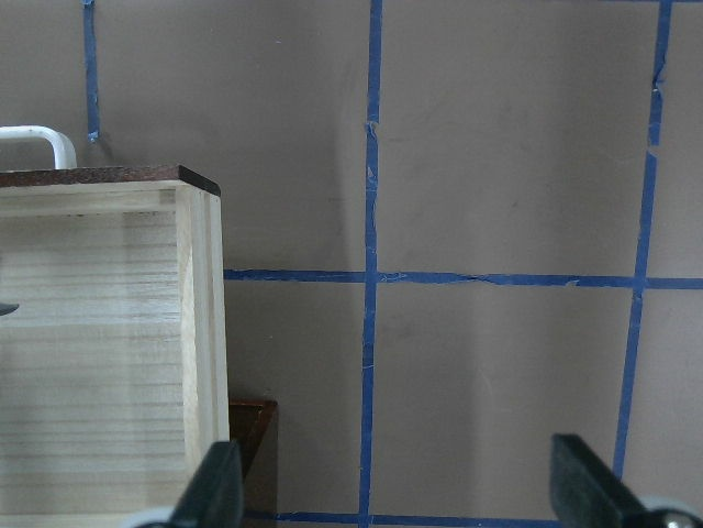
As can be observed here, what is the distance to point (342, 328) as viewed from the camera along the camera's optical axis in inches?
18.27

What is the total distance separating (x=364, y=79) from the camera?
0.430 m

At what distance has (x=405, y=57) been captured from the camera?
426 millimetres

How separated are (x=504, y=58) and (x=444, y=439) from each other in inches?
13.51

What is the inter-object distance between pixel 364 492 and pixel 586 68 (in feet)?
1.410

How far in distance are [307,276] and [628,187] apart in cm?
29.1

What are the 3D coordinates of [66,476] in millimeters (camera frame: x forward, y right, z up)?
(368, -213, -158)

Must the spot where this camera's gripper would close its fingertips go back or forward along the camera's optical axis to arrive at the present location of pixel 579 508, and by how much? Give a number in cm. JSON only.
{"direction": "back", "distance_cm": 3.4}

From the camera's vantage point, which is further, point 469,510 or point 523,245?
point 469,510

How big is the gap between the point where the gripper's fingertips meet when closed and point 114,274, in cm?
26.9

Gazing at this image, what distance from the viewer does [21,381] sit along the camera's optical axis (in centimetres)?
36.1

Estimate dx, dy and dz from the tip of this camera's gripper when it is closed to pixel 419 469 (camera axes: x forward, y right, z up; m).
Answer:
(0.323, 0.047, -0.138)

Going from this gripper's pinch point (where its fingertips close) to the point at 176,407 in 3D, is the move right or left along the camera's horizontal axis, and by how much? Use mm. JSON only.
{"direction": "left", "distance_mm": 139}

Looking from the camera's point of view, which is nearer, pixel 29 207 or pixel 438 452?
pixel 29 207

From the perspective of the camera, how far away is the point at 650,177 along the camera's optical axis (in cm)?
43.6

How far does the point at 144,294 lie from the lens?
0.354m

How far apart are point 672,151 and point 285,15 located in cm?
34.8

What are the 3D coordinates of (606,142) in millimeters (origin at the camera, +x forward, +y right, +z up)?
(432, 212, 101)

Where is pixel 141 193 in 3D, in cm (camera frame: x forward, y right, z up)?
(31.5, -13.4, 4.2)

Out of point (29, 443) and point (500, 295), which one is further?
point (500, 295)

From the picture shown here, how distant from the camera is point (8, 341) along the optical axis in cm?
35.9

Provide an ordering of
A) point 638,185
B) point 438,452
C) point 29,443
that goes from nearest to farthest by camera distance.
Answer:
point 29,443
point 638,185
point 438,452

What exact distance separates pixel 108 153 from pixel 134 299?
0.165 meters

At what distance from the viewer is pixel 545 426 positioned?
47.3cm

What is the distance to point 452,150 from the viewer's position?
1.433 feet

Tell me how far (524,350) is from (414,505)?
184 millimetres

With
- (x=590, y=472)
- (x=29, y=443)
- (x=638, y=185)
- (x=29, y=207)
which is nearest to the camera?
(x=590, y=472)
